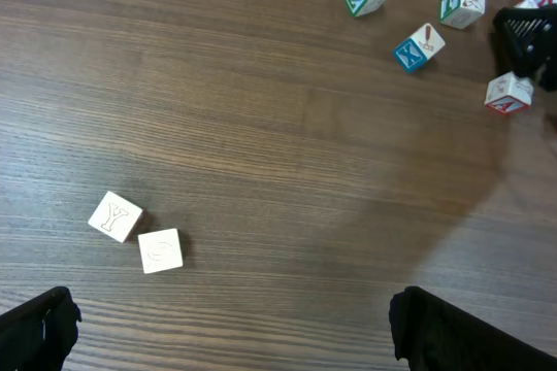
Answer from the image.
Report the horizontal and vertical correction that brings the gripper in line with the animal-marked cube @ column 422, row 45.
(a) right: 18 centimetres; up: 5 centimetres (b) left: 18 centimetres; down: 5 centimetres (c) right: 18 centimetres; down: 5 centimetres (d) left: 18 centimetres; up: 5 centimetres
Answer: (a)
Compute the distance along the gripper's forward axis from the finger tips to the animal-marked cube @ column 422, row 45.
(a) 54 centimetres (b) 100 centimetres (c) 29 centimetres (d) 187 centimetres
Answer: (c)
